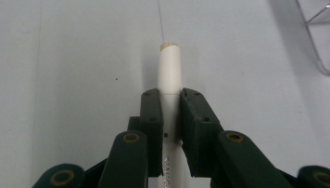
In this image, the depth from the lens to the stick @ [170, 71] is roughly 96mm.
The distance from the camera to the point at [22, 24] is 145mm.
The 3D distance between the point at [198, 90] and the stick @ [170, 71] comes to 51mm.
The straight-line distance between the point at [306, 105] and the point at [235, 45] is 64mm.
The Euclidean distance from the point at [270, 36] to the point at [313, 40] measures 30mm.
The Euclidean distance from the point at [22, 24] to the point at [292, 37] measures 205mm.
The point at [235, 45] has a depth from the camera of 153mm.
